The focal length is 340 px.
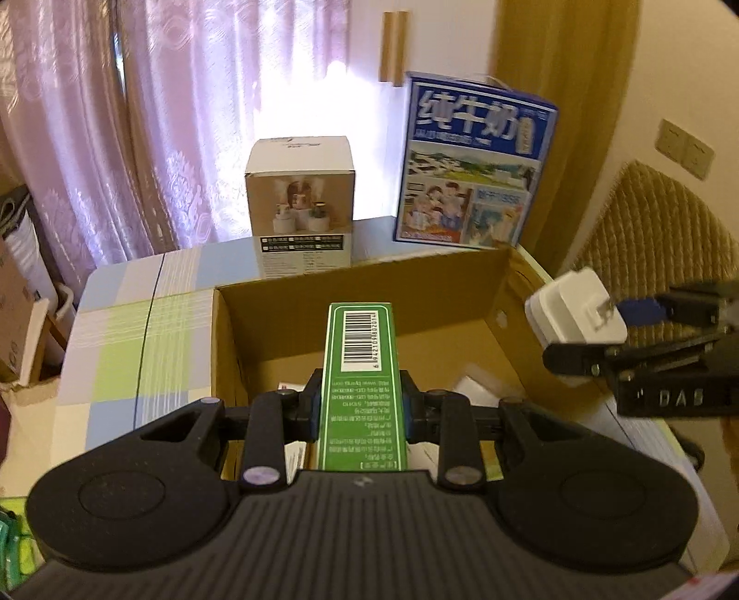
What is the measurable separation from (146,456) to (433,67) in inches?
32.46

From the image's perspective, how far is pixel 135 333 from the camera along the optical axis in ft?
1.308

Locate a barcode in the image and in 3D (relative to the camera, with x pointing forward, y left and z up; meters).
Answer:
(360, 365), at (0.123, 0.001, -0.026)

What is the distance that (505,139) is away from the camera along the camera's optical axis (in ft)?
1.421

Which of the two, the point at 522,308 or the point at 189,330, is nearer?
the point at 522,308

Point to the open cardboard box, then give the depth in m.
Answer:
(277, 296), 0.322 m

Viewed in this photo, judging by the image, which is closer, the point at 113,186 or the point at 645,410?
the point at 645,410

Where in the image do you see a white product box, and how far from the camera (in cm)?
(300, 208), 39.6 cm

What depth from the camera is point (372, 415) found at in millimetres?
103

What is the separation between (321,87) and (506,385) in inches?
47.18

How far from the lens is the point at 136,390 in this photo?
13.41 inches

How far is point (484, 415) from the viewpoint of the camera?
90 millimetres

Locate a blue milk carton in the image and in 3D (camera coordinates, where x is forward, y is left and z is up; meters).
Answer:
(476, 171), at (0.476, -0.168, 0.184)

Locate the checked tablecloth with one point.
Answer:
(125, 351)

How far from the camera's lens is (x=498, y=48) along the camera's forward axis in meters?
0.456

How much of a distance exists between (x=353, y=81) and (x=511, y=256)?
3.398ft

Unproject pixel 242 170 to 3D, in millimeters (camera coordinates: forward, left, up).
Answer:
(1244, 480, 488)

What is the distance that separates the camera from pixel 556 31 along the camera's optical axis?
44.4cm

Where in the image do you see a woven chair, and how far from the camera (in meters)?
[656, 231], 0.603 meters

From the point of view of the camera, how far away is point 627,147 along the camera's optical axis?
26.03 inches

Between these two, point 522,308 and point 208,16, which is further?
point 208,16

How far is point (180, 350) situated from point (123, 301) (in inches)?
6.13

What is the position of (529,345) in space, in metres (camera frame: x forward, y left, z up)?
(0.367, -0.192, -0.060)
